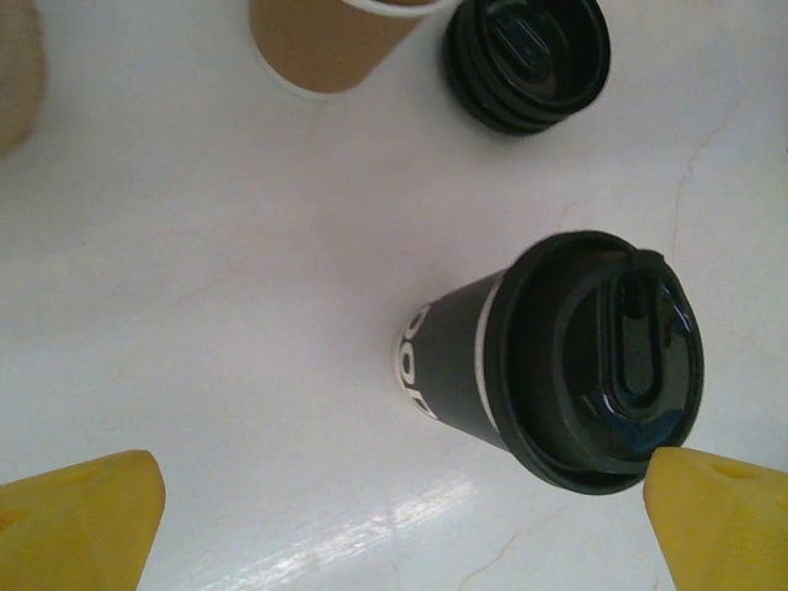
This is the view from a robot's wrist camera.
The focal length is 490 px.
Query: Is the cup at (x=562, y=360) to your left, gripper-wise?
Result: no
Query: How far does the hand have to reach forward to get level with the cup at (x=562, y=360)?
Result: 5.1 cm along the approach axis.
